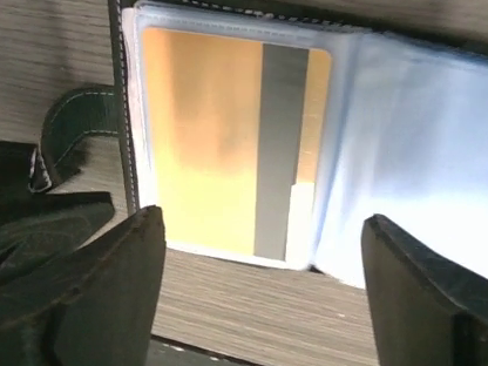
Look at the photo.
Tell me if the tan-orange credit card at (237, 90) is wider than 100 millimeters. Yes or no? no
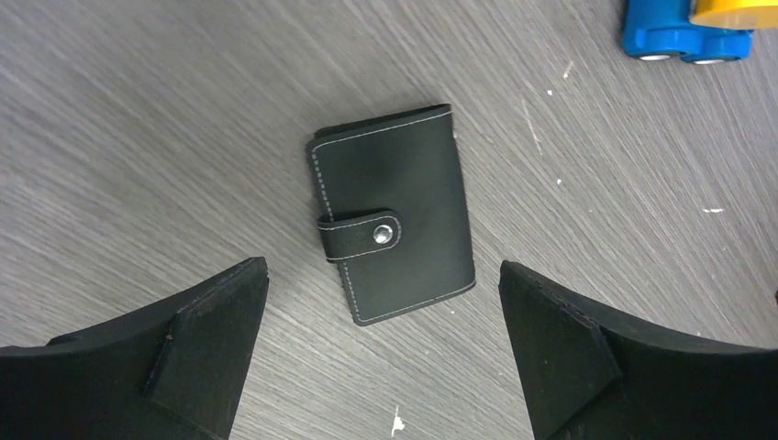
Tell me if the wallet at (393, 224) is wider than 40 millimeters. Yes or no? yes
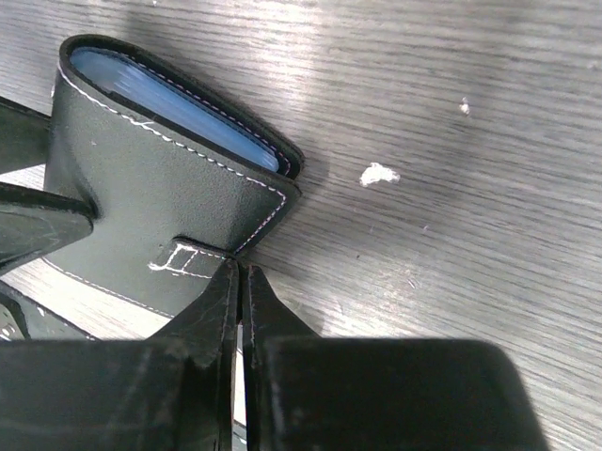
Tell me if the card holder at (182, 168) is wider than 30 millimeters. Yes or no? yes
